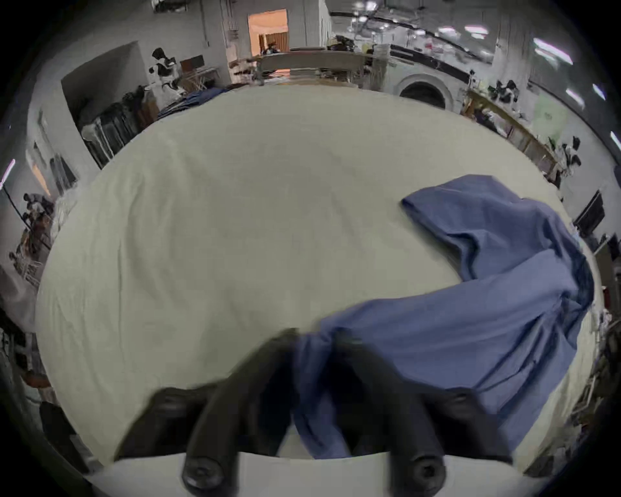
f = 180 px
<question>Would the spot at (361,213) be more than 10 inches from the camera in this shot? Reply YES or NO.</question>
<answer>NO</answer>
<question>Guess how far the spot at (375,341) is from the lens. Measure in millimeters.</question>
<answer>133 millimeters</answer>
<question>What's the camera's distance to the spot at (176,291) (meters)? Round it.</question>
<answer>0.12 meters</answer>
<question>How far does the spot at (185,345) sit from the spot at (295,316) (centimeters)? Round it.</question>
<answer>8 centimeters</answer>
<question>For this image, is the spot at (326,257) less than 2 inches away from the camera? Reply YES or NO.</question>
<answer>NO</answer>
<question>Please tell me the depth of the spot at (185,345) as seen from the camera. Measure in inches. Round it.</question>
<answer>4 inches</answer>
